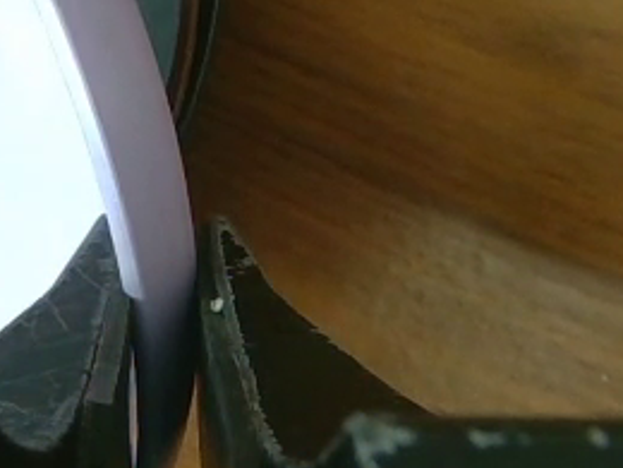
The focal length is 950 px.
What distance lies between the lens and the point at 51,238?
0.168 m

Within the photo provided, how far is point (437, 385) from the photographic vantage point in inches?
9.39

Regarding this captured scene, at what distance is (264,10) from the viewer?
22.9 centimetres

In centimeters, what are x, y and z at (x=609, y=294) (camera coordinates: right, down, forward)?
(6.3, 1.2, 21.5)

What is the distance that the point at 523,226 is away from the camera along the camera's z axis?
21.9 cm

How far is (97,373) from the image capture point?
0.287 feet

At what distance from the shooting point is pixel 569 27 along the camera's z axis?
0.202 meters

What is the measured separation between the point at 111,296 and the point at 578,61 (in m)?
0.131

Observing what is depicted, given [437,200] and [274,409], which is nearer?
[274,409]

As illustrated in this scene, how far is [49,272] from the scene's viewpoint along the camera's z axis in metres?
0.173

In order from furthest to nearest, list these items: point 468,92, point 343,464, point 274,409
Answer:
point 468,92
point 274,409
point 343,464

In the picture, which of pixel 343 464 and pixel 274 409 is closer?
pixel 343 464

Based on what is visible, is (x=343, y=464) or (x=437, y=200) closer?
(x=343, y=464)

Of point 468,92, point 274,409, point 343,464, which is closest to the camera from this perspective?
point 343,464

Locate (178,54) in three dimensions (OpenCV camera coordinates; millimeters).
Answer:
(-29, -40, 205)

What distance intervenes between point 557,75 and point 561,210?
2.9 cm

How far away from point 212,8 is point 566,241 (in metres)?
0.093

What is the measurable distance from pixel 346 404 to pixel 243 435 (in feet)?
0.040

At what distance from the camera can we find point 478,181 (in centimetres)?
22.0

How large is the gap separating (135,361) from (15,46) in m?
0.065

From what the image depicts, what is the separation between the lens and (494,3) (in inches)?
8.13

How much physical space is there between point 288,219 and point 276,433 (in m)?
0.171

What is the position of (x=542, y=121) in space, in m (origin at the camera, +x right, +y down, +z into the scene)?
(0.049, -0.025, 0.210)
